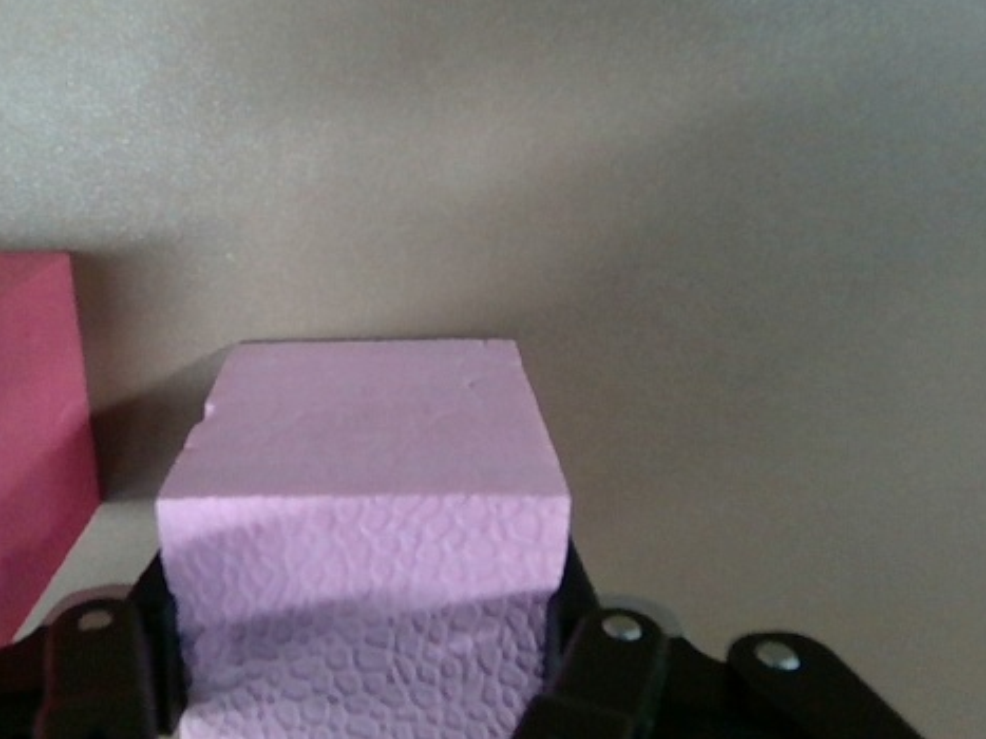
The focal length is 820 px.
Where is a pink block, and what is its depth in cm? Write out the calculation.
Pixel: (366, 501)
Edges: (163, 551), (567, 548)
Span in pixels = sqrt((567 - 163)^2 + (551 - 548)^2) = 404 px
Actual span ≈ 6.0 cm
Distance from the camera = focal length * actual span / span in pixels = 820 * 6.0 / 404 = 12.2 cm
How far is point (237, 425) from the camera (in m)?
0.139
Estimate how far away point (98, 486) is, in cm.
18.3
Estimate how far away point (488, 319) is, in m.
0.177
